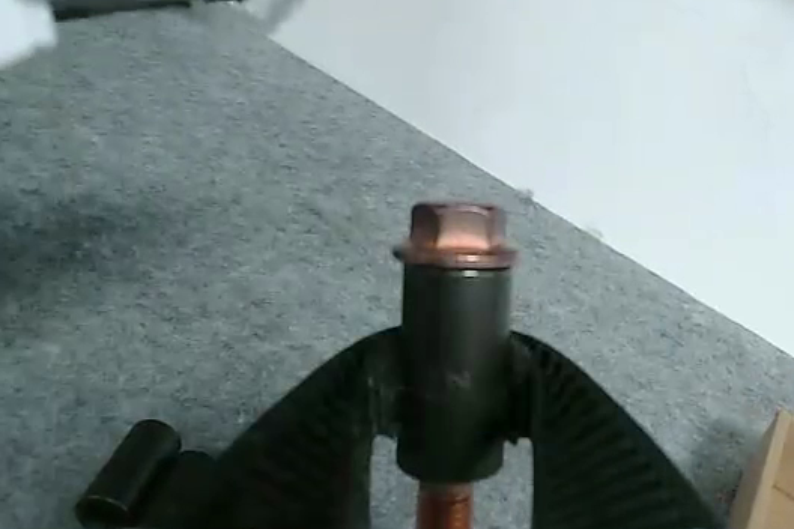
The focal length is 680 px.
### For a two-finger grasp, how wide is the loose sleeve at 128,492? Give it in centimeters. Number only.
1.7

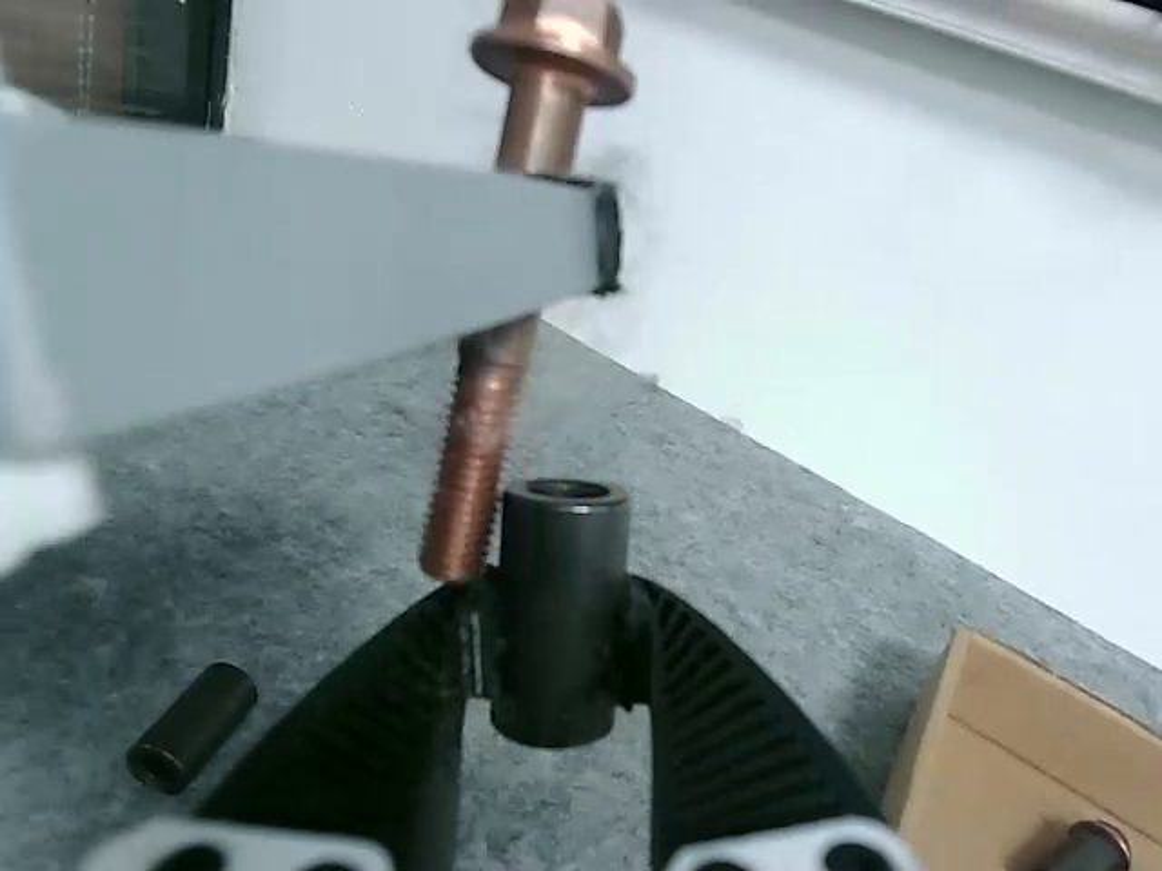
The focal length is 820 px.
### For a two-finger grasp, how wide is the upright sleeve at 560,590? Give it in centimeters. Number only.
2.1

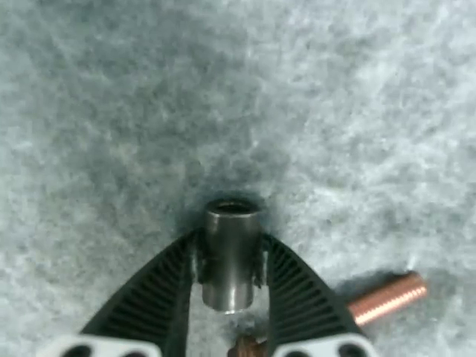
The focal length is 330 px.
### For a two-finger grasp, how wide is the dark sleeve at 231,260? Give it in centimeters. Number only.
2.4

